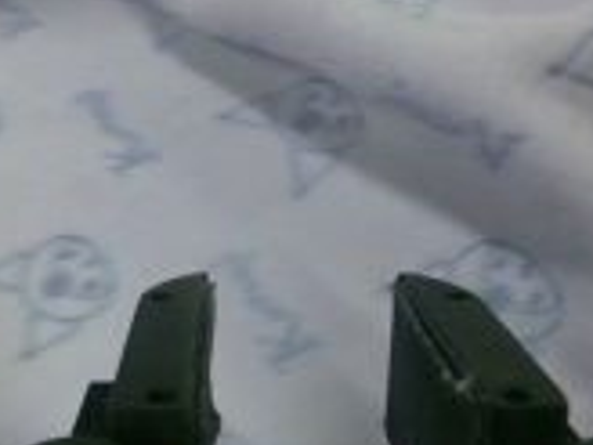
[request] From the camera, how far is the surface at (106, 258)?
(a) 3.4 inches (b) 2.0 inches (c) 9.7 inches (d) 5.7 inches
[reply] d
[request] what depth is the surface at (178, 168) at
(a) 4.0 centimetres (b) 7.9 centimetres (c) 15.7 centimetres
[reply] c
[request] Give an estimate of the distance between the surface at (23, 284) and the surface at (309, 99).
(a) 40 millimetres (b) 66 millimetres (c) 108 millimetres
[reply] b
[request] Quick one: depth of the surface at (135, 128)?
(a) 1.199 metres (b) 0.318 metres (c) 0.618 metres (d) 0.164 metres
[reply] d
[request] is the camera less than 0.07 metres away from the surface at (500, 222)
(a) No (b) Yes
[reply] a
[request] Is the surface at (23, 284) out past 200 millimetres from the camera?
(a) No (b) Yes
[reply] a
